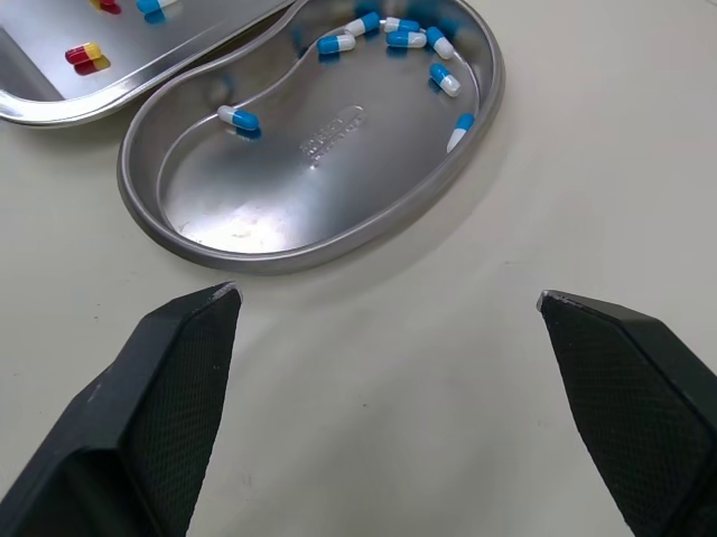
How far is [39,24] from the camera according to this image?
0.24 m

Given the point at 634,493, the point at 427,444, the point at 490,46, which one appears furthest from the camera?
the point at 490,46

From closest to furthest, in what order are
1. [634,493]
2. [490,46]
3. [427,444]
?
[634,493] → [427,444] → [490,46]

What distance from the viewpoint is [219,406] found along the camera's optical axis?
0.09 meters

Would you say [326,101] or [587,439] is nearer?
[587,439]

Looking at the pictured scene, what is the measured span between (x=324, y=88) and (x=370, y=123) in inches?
1.23

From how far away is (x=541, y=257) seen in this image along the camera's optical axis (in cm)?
17.6

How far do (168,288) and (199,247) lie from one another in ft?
0.12

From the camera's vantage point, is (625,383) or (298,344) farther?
(298,344)

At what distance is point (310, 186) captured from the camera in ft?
0.65

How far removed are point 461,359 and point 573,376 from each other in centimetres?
7.0

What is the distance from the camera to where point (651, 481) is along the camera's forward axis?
0.216 feet

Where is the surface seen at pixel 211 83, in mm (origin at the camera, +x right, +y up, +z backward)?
(-67, 86, -197)

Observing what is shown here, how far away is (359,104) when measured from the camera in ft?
0.72

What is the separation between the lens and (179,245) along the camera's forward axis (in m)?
0.15

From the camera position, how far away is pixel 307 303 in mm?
173

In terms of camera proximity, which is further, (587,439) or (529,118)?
(529,118)

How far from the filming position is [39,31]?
0.24 metres

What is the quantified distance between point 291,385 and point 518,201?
12.1 cm

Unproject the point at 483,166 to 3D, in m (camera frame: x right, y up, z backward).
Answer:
(0.056, 0.048, -0.196)

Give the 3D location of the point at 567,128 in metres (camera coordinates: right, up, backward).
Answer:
(0.098, 0.068, -0.204)

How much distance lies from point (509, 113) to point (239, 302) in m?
0.17
